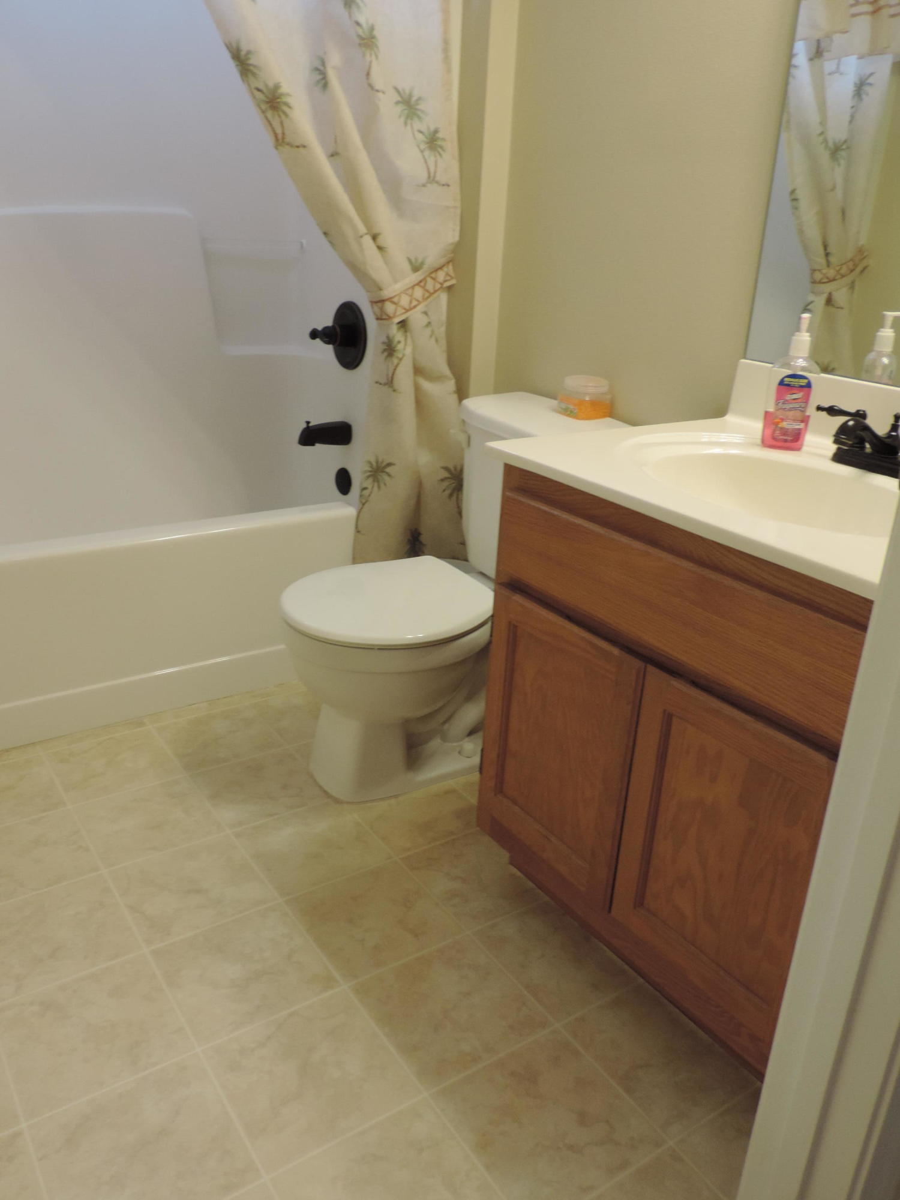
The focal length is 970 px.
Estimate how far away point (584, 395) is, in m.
1.949
